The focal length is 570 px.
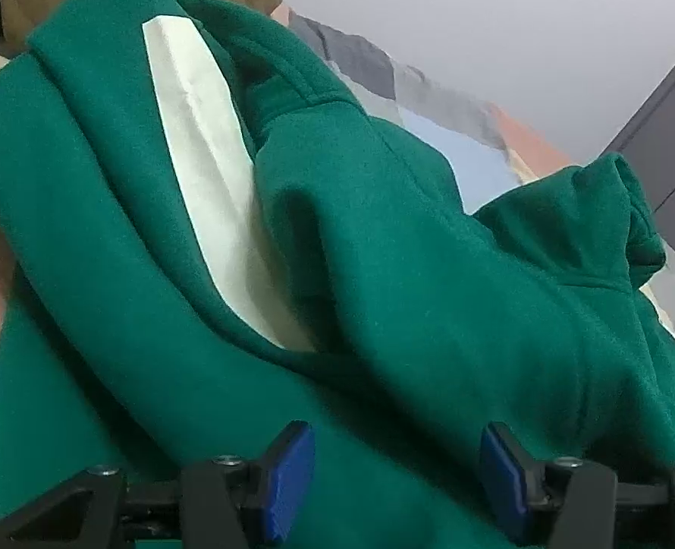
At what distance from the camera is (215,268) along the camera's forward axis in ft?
0.755

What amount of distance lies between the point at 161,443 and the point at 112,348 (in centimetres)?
4.1

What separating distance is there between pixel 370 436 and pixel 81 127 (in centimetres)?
19.0

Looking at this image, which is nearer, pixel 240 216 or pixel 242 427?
pixel 242 427

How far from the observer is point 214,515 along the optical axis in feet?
0.269

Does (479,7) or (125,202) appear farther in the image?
(479,7)

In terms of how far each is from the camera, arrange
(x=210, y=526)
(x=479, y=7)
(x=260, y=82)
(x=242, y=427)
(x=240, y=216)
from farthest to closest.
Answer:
1. (x=479, y=7)
2. (x=260, y=82)
3. (x=240, y=216)
4. (x=242, y=427)
5. (x=210, y=526)

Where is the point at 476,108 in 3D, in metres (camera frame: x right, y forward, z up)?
(0.200, 0.793, 0.247)

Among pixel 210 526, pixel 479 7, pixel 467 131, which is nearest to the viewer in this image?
pixel 210 526

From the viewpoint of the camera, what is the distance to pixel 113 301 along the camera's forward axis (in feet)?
0.696

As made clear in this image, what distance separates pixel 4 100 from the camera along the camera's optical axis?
233mm

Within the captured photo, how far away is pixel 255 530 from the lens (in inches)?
3.79

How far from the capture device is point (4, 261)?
24.8 centimetres

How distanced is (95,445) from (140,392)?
0.030 meters

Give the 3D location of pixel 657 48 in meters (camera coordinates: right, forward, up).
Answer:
(1.170, 1.757, 0.876)

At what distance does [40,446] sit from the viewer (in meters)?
0.179

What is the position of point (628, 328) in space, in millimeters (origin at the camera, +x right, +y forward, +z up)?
(187, 330, -33)

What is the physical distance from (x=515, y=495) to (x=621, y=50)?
83.52 inches

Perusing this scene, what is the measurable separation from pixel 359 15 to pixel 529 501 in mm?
1758

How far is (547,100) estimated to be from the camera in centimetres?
188.5

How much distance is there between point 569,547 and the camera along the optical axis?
0.068 m

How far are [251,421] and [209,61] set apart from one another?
0.589ft
